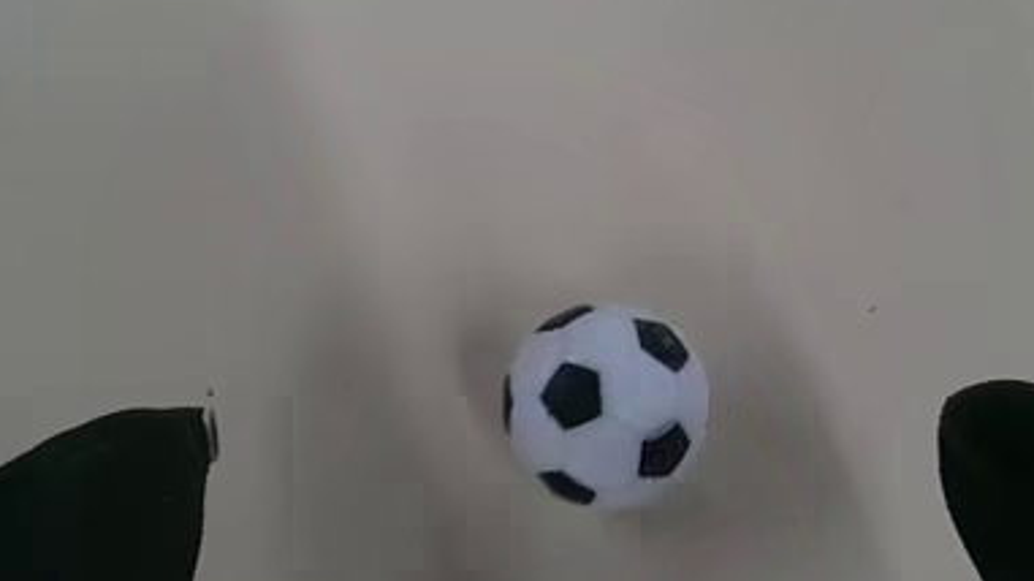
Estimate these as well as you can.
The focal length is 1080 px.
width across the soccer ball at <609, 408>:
2.3 centimeters.
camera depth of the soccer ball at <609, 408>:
11.3 centimeters.
